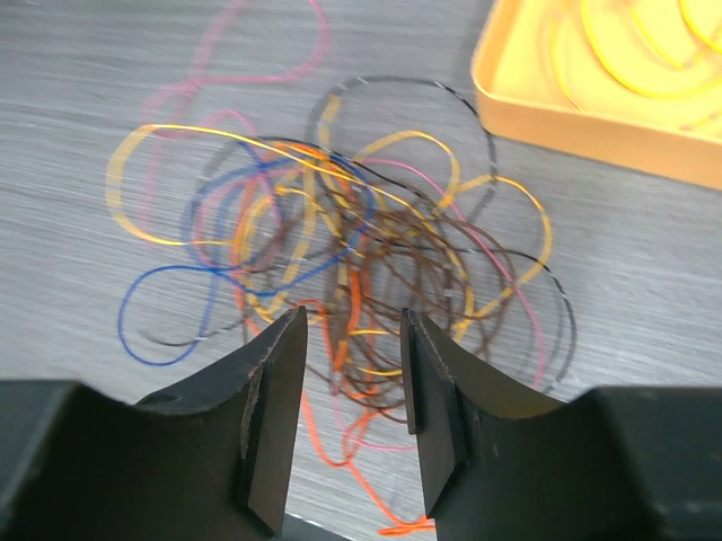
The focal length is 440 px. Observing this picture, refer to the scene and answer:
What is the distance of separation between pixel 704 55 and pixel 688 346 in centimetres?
15.1

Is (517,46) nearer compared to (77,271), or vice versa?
(517,46)

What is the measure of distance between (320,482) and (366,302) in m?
0.118

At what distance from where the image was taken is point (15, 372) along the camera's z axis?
13.75 inches

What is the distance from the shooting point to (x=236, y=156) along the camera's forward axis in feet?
0.985

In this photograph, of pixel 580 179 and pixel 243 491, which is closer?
pixel 243 491

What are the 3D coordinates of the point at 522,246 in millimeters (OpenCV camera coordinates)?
(90, -13, 249)

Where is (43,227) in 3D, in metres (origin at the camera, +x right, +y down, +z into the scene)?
(-0.253, -0.034, 0.346)

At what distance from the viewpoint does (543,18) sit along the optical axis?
248 mm

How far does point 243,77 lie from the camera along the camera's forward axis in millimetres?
301

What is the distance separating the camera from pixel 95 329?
32.9 centimetres

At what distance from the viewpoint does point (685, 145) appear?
0.185 metres

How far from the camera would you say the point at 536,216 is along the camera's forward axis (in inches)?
9.73

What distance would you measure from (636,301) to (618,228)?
0.040m

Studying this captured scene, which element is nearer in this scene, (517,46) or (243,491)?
(243,491)

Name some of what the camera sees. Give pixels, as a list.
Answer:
- cables (339,259)

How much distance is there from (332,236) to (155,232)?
0.446 ft

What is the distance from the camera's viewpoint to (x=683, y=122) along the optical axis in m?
0.228
